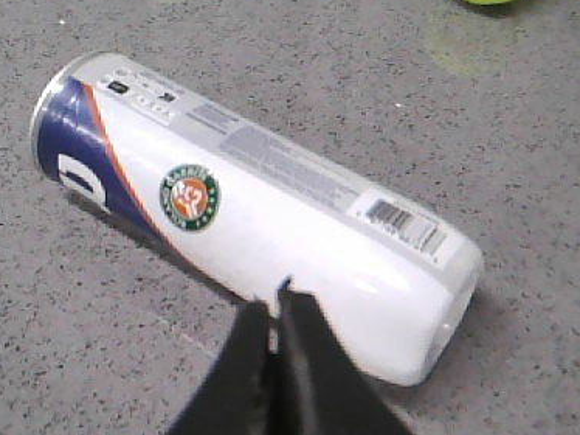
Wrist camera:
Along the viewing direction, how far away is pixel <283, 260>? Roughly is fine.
Around 31 cm.
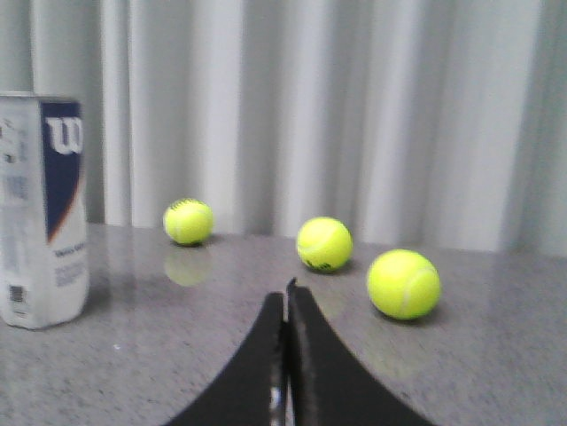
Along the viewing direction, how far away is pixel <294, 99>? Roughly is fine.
Around 66 cm.
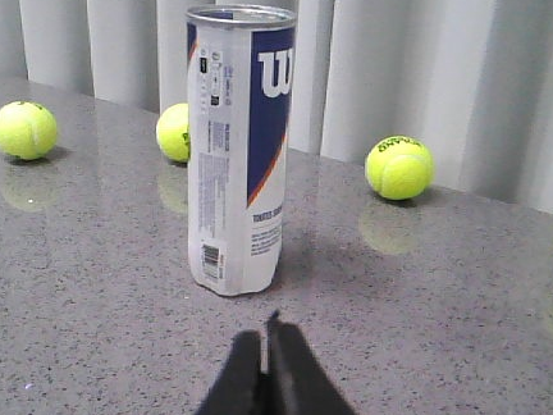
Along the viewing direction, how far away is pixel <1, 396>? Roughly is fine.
Around 38 cm.
